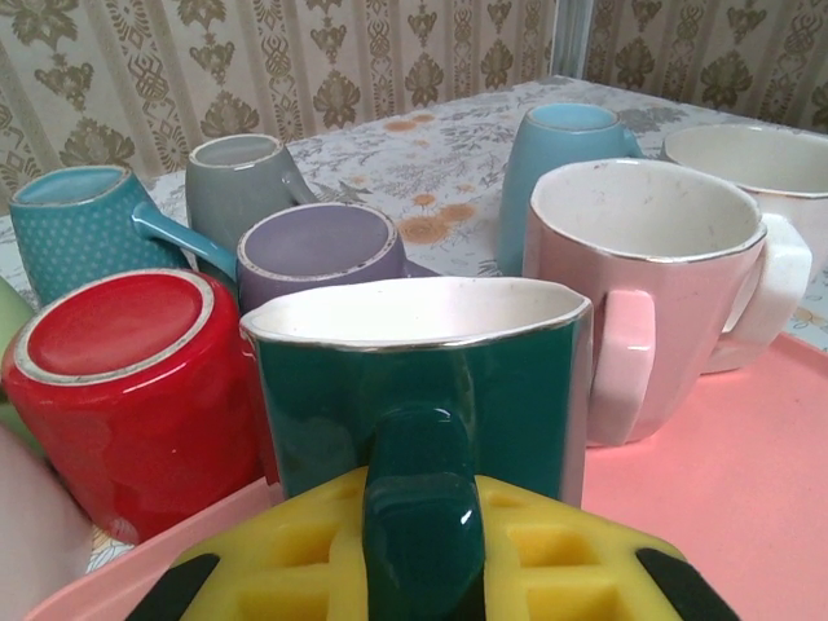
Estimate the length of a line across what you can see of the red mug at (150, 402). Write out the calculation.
Real size ≈ 10.2 cm
Opposite edges: (87, 286), (208, 506)
Apparent size = √((208 - 87)² + (506 - 286)²) = 251 px
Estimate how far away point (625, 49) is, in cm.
77.0
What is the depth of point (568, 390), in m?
0.10
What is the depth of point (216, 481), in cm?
20.1
